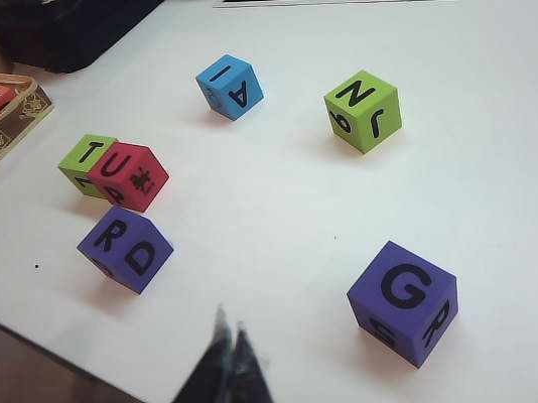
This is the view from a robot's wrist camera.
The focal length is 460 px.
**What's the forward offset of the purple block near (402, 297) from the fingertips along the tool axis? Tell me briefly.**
Close to 14.5 cm.

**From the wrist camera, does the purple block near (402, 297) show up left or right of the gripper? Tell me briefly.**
Right, I think.

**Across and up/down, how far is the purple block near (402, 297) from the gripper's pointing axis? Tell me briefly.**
Move 8.8 cm to the right and 14.8 cm down.

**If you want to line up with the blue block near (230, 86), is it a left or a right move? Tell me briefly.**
Left, as far as I can tell.

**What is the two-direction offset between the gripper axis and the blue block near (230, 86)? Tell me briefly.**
It's 5.1 cm to the left and 12.0 cm down.

